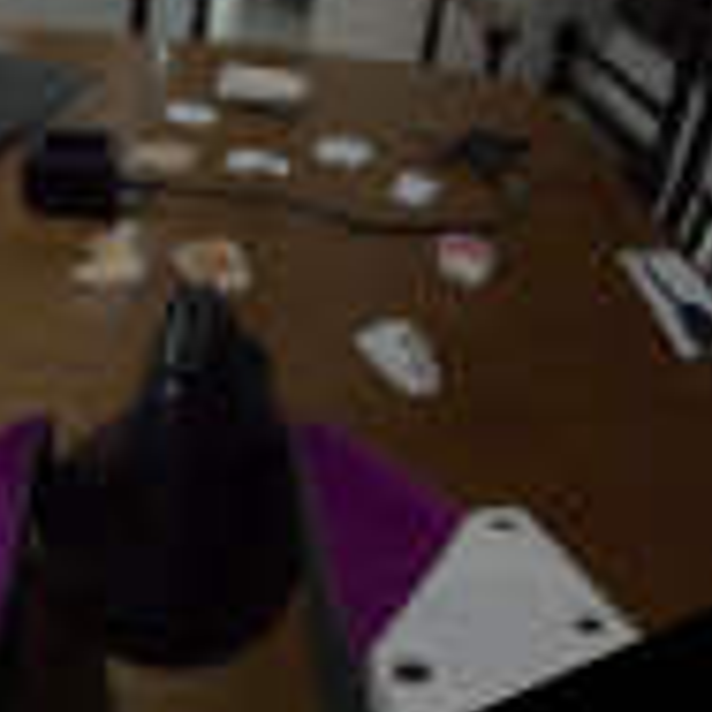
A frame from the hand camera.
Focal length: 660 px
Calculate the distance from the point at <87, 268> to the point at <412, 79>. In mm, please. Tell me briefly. They're about 404 mm apart.
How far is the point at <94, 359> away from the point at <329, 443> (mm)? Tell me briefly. My estimate is 148 mm.
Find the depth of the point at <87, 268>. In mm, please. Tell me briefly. Approximately 290 mm.
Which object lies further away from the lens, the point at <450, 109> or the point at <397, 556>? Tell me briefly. It would be the point at <450, 109>.
